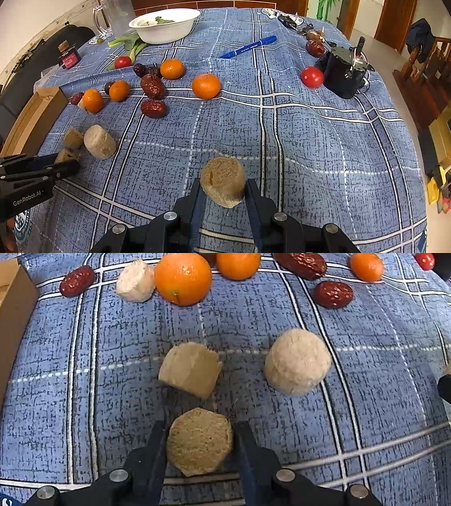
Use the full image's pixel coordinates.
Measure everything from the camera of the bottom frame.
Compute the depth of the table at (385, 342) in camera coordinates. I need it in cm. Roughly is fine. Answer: 16
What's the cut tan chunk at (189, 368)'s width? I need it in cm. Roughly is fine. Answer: 3
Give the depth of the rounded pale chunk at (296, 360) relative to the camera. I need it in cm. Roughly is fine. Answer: 12
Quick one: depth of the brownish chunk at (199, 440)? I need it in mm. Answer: 104
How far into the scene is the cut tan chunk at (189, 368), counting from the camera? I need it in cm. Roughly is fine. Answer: 12
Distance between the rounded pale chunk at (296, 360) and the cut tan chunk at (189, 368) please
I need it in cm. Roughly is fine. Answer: 5
